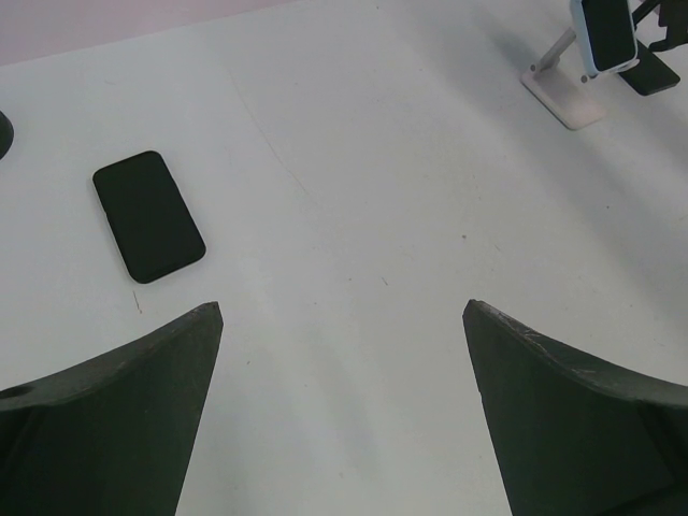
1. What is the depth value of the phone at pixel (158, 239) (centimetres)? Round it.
Estimated at 42cm.
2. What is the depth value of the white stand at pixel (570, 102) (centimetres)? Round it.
Estimated at 55cm.
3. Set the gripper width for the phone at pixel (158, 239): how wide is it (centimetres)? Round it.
That'd be about 7cm.
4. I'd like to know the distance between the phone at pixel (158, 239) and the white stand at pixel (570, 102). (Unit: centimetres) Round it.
54cm or so.
